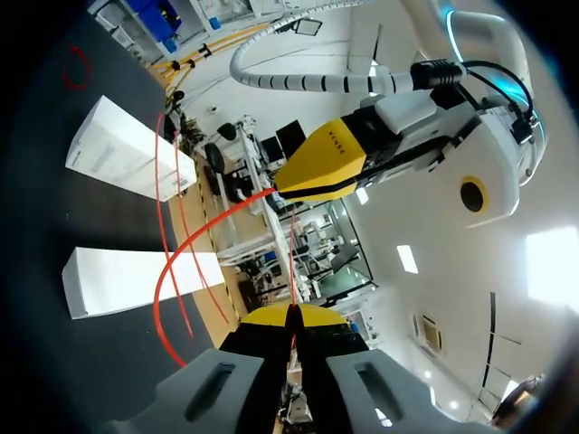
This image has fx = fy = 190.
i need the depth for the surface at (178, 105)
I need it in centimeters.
175.7 cm
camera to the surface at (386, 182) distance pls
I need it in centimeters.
312.3 cm
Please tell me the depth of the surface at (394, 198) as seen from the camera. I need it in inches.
119.5 in
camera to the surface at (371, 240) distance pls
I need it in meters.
4.893 m
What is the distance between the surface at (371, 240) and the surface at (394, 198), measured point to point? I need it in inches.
82.9 in
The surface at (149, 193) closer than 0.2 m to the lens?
nope
